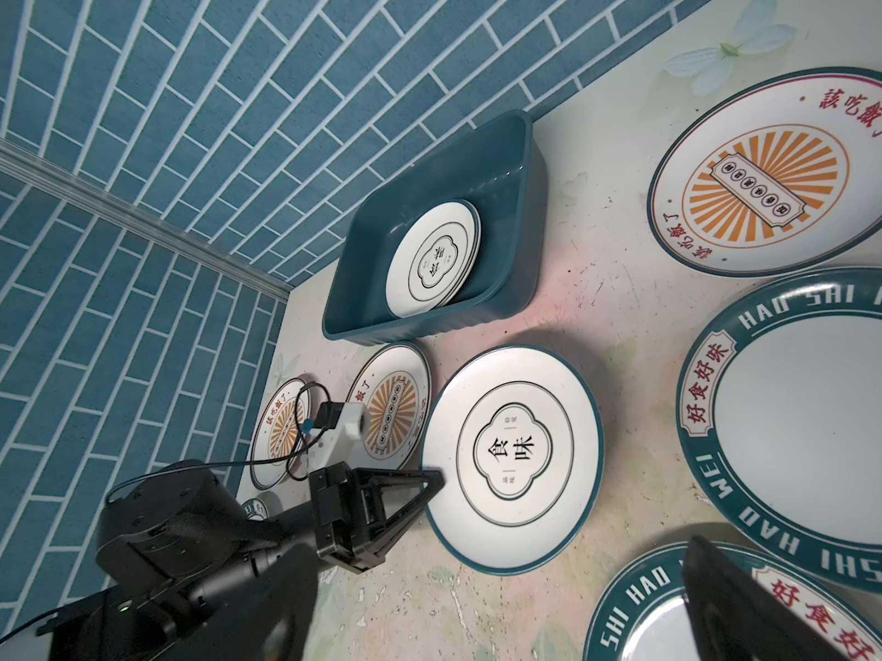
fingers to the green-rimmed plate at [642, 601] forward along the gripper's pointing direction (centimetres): 9.1
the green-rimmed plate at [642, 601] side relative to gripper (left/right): right
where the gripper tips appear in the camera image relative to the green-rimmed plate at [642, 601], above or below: above
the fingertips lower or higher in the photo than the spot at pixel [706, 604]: higher
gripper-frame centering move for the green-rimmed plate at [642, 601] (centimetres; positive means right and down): [10.4, 17.2]
